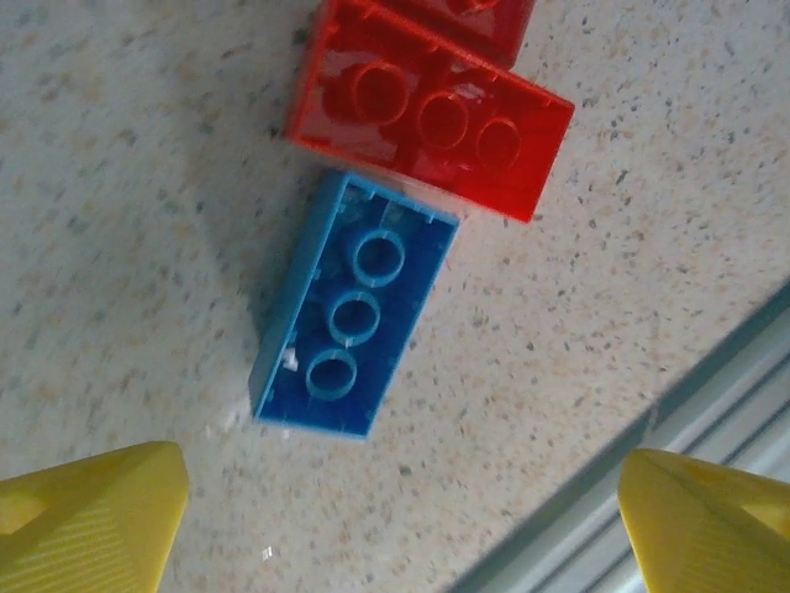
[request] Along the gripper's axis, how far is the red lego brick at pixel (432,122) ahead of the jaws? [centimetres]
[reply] 4.8cm
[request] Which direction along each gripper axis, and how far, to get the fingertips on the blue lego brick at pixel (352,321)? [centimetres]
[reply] 1.3cm left / 1.2cm up / 3.7cm forward
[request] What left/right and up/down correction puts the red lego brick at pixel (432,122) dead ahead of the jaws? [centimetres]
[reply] 0.6cm right / 5.8cm up
